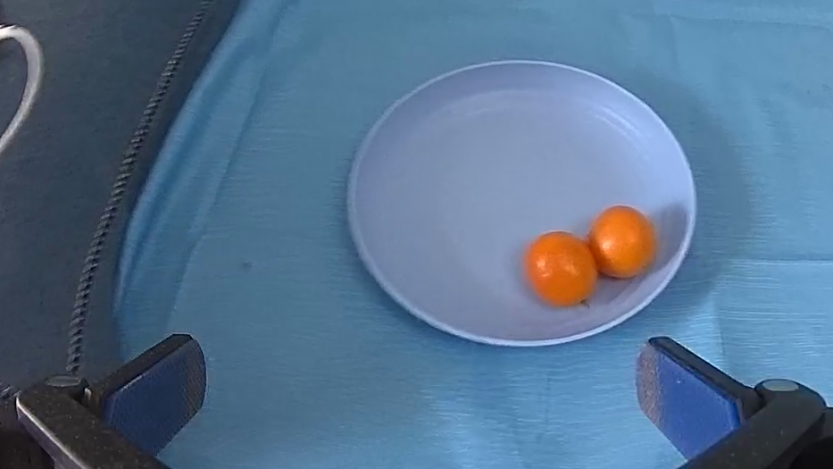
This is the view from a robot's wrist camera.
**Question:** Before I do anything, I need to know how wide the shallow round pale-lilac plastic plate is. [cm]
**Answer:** About 19.6 cm across.

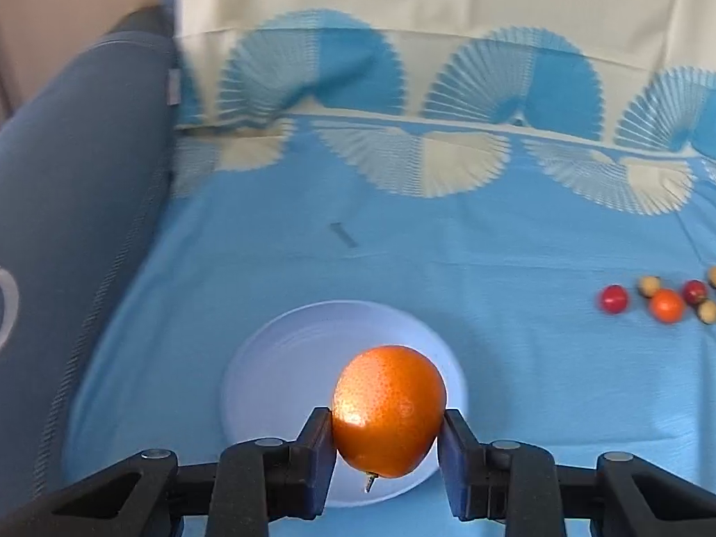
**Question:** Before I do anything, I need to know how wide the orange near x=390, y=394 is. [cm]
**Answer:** About 2.9 cm across.

